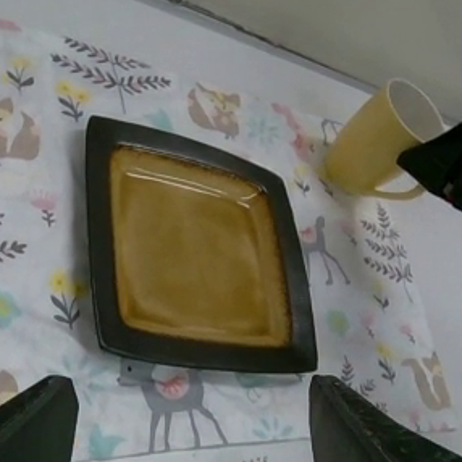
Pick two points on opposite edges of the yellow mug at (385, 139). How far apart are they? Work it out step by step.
True size: about 11.2 cm
Opposite edges: (368, 193), (404, 81)
Size in pixels = sqrt((404 - 368)^2 + (193 - 81)^2) = 118 px
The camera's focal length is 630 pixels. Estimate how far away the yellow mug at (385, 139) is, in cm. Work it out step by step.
Distance from the camera = focal length * true size / size in pixels = 630 * 11.2 / 118 = 59.8 cm
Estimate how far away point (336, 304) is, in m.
0.580
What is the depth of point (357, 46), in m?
0.758
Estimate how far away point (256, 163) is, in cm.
59.4
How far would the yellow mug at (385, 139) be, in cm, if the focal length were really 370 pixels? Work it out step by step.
Distance from the camera = focal length * true size / size in pixels = 370 * 11.2 / 118 = 35.1 cm
